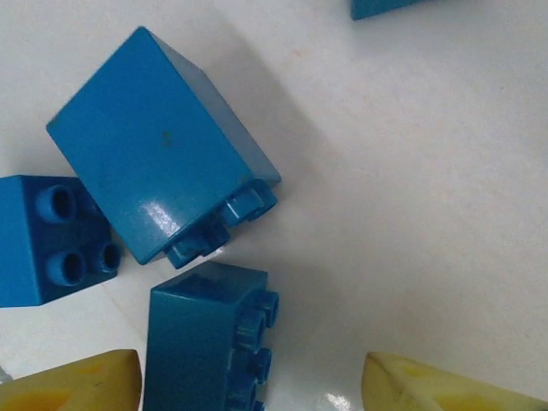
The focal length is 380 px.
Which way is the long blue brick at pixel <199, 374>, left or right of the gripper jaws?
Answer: Left.
